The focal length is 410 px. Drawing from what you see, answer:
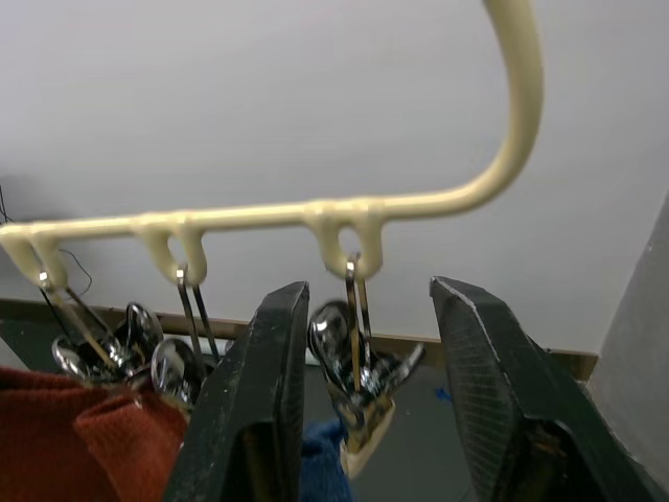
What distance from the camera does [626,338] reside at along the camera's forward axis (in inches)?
31.98

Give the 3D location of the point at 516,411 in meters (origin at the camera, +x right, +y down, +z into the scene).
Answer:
(0.027, 0.024, 0.060)

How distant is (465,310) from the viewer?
83 millimetres

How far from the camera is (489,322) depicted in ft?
0.244

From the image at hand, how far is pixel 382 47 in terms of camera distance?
691mm

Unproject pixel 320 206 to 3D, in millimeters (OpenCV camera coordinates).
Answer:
(-4, -12, 117)

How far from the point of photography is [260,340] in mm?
73

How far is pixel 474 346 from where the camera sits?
3.02 inches

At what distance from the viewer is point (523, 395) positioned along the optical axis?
61mm

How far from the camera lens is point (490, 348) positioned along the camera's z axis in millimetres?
69

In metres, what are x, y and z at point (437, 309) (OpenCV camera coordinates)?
(0.025, 0.015, 0.102)

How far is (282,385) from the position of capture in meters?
0.065
